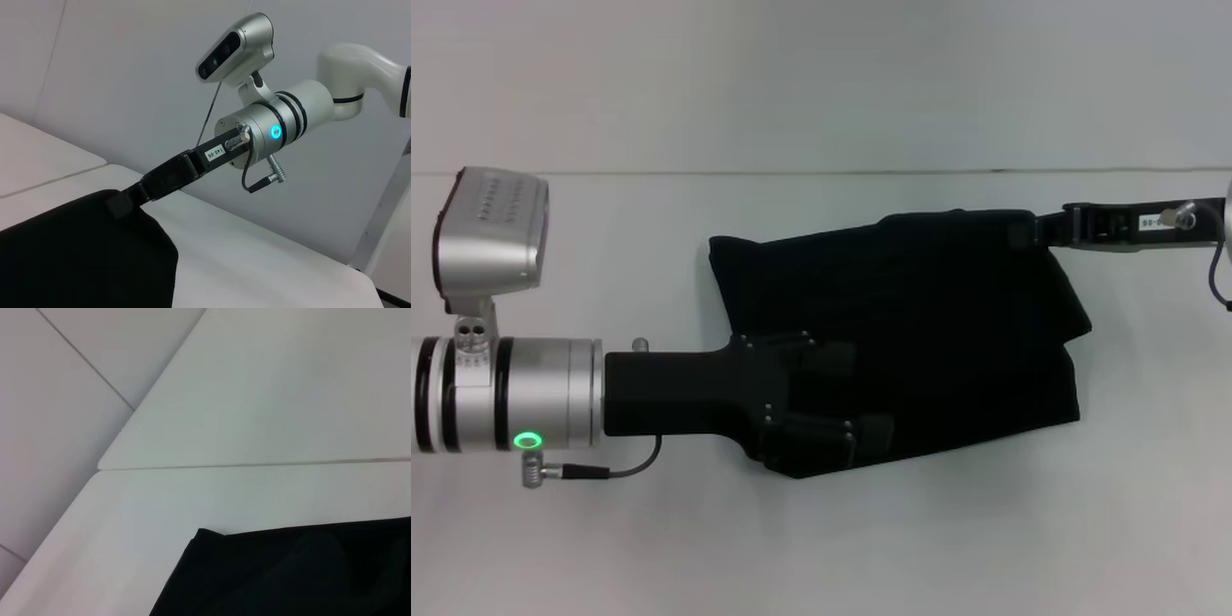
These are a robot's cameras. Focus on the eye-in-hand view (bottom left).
[INFO] foreground pick, point <345, 604> vs point <295, 408>: point <345, 604>
[INFO] 3D distance between the shirt at <302, 578> and point <304, 593>: 14 mm
[INFO] straight-line distance point <174, 531> to point <295, 408>: 231 mm
